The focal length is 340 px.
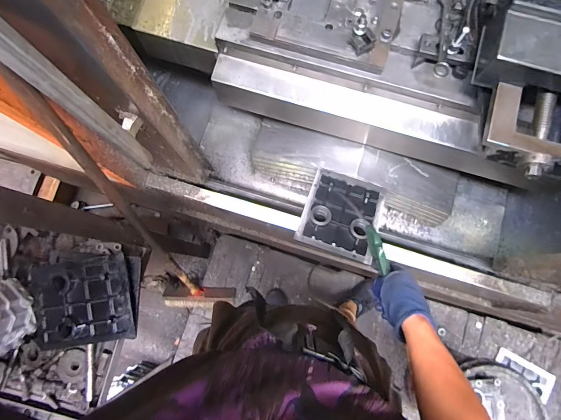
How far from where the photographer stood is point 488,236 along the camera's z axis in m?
1.11

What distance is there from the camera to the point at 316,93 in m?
0.89

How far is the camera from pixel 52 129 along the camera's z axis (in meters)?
0.52

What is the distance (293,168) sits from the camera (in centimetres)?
106.3

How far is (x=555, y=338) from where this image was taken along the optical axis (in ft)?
4.11

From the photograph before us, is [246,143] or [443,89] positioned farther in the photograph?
[246,143]

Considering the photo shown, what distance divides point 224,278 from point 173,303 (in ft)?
0.72

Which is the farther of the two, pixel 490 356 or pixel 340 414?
pixel 490 356

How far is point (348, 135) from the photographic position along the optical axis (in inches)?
40.10

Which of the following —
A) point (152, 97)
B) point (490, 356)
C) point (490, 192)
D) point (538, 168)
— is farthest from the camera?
point (490, 356)

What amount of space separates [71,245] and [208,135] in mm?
558

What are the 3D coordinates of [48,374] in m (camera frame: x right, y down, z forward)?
(-0.597, 0.424, 0.870)

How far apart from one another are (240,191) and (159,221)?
53.1 cm

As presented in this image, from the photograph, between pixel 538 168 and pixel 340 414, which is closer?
pixel 340 414

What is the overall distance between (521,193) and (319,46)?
86.8 centimetres

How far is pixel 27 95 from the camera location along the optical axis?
1.518 ft

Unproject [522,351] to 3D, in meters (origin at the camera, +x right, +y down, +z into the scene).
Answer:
(0.894, 0.521, 1.249)

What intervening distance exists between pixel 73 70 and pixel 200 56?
45.7cm

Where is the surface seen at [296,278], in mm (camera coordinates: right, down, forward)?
(66, 275, 1356)

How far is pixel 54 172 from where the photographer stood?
141.9cm

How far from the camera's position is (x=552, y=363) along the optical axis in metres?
1.23

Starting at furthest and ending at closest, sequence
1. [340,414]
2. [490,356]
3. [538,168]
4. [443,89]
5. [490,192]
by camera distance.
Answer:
[490,356] → [490,192] → [443,89] → [538,168] → [340,414]

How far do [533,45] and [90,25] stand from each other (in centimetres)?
72.7
